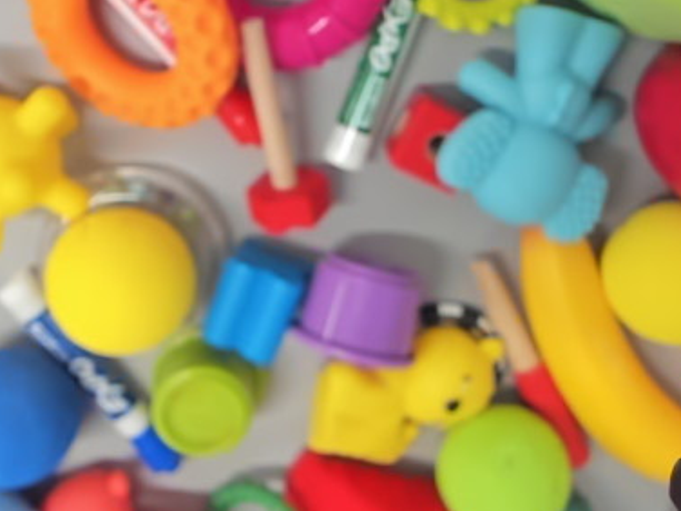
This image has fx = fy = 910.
Quick one: depth of the blue teddy at column 533, row 120?
(A) 14.6 inches
(B) 31.0 inches
(C) 6.9 inches
(D) 66.0 inches
Answer:
(A) 14.6 inches
Quick one: depth of the yellow duck at column 408, row 392?
(A) 31.0 inches
(B) 16.2 inches
(C) 59.5 inches
Answer:
(B) 16.2 inches
Quick one: depth of the yellow ball at column 118, row 278?
(A) 3.2 inches
(B) 6.8 inches
(C) 14.3 inches
Answer:
(C) 14.3 inches
Quick one: depth of the banana at column 609, row 368?
(A) 62.1 inches
(B) 31.4 inches
(C) 15.9 inches
(D) 122.7 inches
Answer:
(C) 15.9 inches
Quick one: depth of the green ball at column 506, row 470?
(A) 8.9 inches
(B) 16.0 inches
Answer:
(B) 16.0 inches
Quick one: depth of the blue peg at column 256, row 301?
(A) 7.4 inches
(B) 69.7 inches
(C) 33.0 inches
(D) 15.6 inches
Answer:
(D) 15.6 inches
